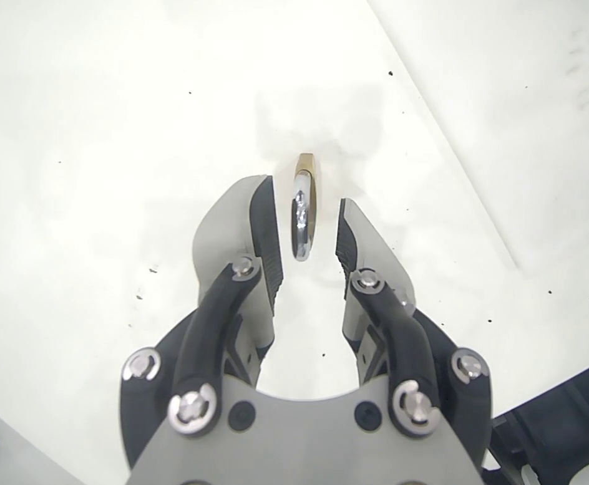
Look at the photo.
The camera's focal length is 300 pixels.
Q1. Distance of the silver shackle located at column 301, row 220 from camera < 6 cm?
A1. No

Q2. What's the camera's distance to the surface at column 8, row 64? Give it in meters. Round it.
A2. Around 0.15 m

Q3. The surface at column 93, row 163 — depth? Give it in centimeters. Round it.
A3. Around 17 cm

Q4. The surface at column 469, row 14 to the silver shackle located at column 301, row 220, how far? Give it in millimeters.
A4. Around 137 mm

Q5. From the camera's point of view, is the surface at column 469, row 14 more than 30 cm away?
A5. No

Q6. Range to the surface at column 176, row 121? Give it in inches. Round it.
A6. Around 6 in

